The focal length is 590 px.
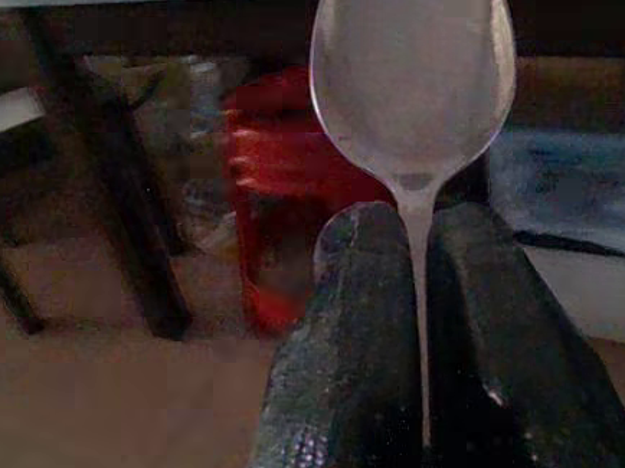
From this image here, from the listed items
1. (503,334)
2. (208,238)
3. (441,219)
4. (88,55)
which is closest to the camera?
(503,334)

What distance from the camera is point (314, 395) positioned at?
0.194ft

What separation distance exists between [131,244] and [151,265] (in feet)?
0.21

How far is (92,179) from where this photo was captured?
95.0 cm

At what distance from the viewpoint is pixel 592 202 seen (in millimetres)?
859

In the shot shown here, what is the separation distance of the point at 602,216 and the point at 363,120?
83.6 centimetres

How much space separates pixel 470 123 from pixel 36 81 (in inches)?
34.64

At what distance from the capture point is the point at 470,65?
11.0 cm

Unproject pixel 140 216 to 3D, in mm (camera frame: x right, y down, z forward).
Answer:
(-294, -31, 1028)

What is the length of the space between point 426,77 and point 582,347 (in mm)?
63

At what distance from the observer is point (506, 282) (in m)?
0.07

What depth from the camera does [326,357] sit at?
0.06 metres

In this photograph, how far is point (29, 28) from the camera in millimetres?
792

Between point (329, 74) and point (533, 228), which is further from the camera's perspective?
point (533, 228)

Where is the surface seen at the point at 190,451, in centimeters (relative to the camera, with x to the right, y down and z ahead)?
(-18.8, 33.8, 95.1)

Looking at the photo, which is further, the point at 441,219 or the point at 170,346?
the point at 170,346

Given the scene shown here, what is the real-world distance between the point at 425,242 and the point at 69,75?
2.881 ft

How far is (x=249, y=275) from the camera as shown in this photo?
3.451 feet

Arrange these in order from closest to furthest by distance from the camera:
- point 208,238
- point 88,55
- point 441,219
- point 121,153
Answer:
point 441,219
point 88,55
point 121,153
point 208,238

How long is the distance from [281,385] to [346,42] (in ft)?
0.24

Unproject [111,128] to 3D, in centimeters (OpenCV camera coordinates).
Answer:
(-32.9, -17.4, 97.5)

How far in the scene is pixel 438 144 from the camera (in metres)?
0.11

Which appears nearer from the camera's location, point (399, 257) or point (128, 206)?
point (399, 257)
